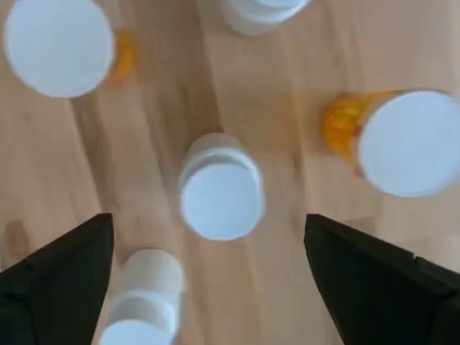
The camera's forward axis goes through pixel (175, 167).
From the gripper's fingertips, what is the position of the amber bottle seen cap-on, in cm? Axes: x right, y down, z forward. (-6.0, -7.1, 3.7)
